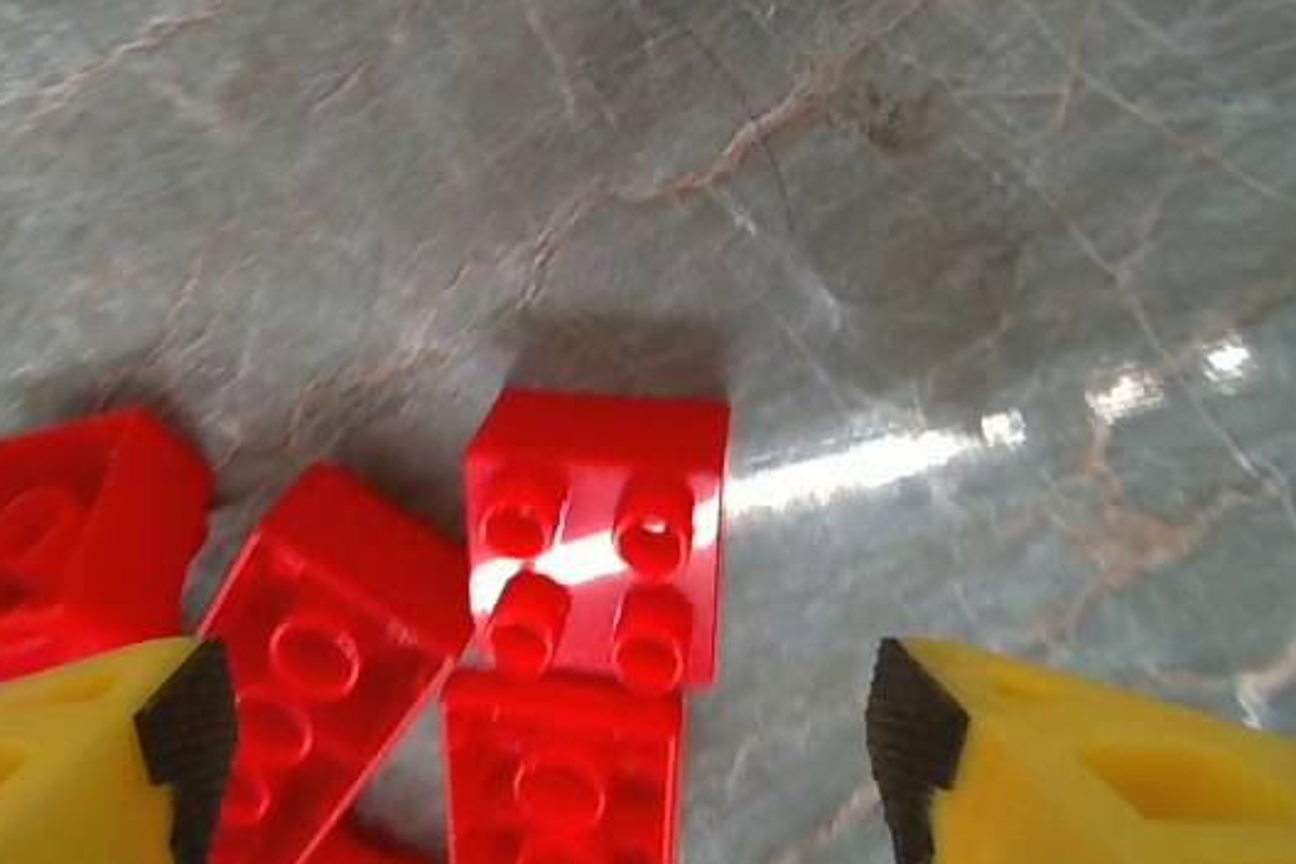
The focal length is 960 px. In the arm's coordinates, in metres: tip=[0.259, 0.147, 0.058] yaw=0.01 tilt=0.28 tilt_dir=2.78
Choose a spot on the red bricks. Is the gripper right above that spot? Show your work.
Red bricks: at (600, 538)
Where the gripper would land: (603, 538)
Offset right in the picture ~ -0.001 m
Offset up in the picture ~ 0.000 m
Picture right, in the arm's axes = (cos(yaw), sin(yaw)) = (cos(0.01), sin(0.01)) = (1.000, 0.010)
Picture up, in the arm's axes = (-sin(yaw), cos(yaw)) = (-0.010, 1.000)
Move = offset right * picture right + offset up * picture up = -0.001 * (1.000, 0.010) + 0.000 * (-0.010, 1.000) = (-0.001, 0.000) m
New position = tip + move = (0.259, 0.147) + (-0.001, 0.000) = (0.258, 0.147) m
Distance to move = sqrt((-0.001)**2 + 0.000**2) = 0.001 m
Lined up (within 0.02 m)? 0.001 < 0.02, so yes
